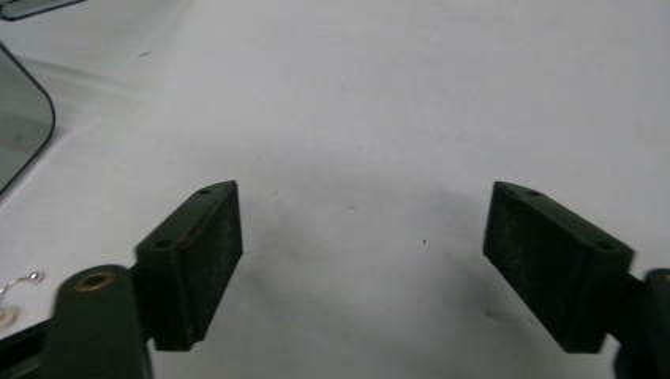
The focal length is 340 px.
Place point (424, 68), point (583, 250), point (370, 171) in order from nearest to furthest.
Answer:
point (583, 250) < point (370, 171) < point (424, 68)

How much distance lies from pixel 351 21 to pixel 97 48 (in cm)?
12.0

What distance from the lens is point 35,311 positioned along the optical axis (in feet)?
0.324

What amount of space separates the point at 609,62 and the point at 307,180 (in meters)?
0.154

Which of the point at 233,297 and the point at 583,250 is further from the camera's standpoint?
the point at 233,297

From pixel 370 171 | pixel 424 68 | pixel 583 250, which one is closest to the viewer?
pixel 583 250

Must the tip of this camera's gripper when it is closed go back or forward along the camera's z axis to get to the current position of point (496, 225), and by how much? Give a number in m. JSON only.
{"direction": "back", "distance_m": 0.026}

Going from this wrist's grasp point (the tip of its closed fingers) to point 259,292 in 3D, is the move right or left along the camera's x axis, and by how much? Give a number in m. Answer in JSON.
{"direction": "left", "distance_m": 0.031}

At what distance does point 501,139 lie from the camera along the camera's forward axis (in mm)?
134

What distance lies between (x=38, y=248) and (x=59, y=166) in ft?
0.106

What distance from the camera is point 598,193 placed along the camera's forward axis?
0.122 meters

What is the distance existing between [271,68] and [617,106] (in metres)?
0.149

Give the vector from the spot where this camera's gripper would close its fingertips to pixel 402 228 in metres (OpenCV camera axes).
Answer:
(0.014, 0.004, 0.001)

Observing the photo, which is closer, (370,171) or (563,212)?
(563,212)

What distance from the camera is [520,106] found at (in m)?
0.143

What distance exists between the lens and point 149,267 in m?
0.060

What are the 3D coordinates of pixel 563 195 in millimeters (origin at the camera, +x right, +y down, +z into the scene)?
(82, 2, 121)

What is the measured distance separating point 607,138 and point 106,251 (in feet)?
0.615

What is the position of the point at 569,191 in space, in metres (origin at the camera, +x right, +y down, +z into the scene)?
(0.085, 0.000, 0.122)

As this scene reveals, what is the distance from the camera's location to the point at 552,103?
0.473 ft

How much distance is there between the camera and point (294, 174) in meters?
0.124

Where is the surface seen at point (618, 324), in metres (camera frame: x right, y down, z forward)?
(0.051, 0.024, 0.061)

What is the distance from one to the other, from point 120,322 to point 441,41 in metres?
0.167

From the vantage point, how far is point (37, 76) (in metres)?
0.148

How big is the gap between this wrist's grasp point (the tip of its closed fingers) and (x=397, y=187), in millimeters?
19

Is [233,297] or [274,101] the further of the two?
[274,101]

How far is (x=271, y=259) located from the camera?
0.352 feet
